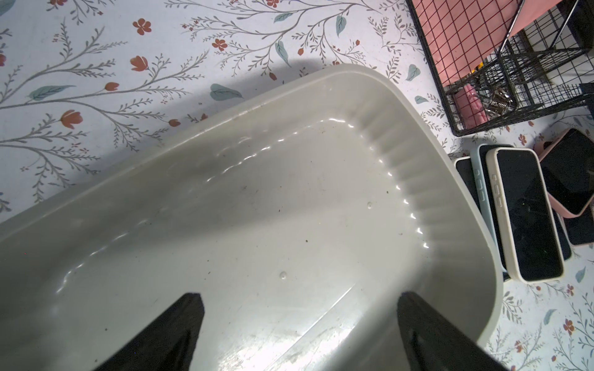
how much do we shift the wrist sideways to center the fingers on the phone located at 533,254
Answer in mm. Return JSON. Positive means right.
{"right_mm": 277}
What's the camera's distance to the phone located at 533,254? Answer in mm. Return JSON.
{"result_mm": 243}
